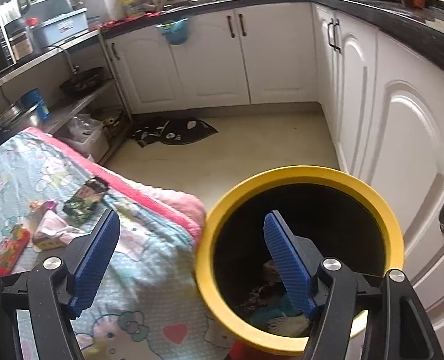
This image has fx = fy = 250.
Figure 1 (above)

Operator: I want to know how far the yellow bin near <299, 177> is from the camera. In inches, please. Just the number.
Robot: 14.7
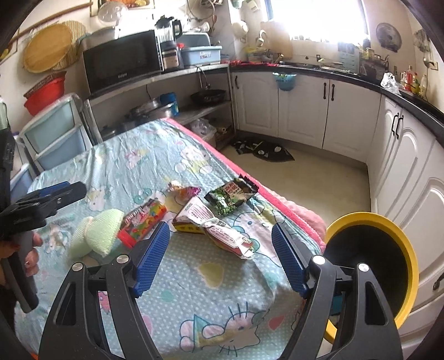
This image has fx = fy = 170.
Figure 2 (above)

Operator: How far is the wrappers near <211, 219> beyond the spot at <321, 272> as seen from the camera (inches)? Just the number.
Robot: 6.7
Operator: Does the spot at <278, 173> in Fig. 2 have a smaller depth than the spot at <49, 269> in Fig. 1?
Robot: Nope.
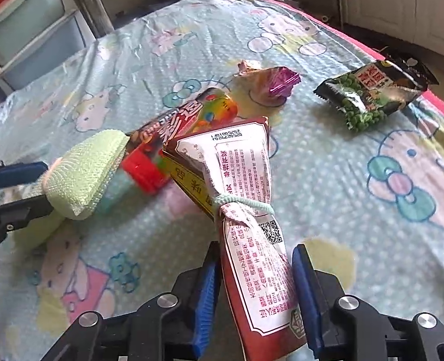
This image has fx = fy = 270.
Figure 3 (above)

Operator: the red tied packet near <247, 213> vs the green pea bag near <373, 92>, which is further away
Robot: green pea bag
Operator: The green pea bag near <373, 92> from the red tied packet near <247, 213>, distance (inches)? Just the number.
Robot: 5.5
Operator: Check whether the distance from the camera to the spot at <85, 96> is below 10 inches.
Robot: Nope.
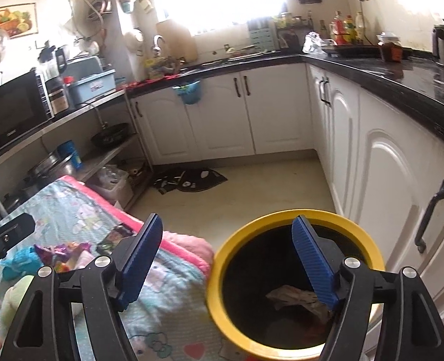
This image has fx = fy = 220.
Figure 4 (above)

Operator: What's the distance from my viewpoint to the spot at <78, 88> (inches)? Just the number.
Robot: 41.3
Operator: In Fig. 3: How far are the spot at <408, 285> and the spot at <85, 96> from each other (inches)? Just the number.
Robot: 16.8
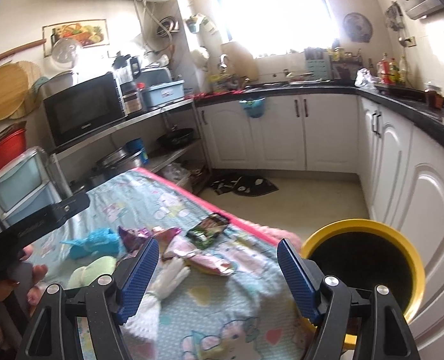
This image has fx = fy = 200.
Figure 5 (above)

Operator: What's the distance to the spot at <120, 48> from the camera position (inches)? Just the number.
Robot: 47.9
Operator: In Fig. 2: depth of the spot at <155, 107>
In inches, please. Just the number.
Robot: 39.5
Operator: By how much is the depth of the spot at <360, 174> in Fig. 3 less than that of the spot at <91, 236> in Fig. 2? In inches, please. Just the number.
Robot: 1.8
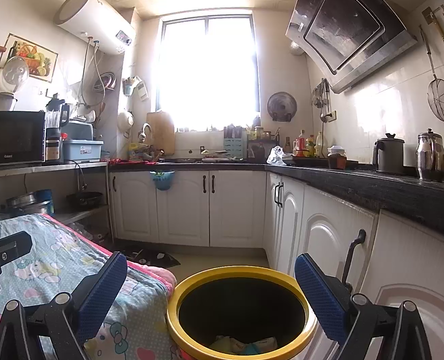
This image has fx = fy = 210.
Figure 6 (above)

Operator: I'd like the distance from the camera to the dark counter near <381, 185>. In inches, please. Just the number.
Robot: 8.2
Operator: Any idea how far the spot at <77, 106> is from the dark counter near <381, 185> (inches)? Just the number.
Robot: 84.1
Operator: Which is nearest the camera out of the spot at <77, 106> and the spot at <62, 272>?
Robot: spot at <62, 272>
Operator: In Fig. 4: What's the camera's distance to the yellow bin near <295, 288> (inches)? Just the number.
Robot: 17.3
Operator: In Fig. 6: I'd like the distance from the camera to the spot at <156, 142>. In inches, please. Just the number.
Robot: 79.4
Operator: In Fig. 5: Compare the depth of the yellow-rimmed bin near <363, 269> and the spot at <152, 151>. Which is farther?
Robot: spot at <152, 151>
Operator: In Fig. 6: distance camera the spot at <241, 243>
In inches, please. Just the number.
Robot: 60.5
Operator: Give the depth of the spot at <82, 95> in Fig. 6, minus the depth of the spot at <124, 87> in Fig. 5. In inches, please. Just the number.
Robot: 20.2
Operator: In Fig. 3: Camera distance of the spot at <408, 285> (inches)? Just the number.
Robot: 3.8
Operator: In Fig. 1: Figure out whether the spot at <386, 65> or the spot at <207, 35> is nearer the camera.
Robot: spot at <386, 65>
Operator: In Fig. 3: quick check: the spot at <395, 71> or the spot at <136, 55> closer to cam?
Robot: spot at <395, 71>
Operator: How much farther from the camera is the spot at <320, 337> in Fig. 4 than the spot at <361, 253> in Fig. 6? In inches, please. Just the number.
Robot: 1.8
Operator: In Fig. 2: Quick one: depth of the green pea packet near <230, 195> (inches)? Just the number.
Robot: 10.9
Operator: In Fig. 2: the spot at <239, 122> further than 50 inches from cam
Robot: Yep.
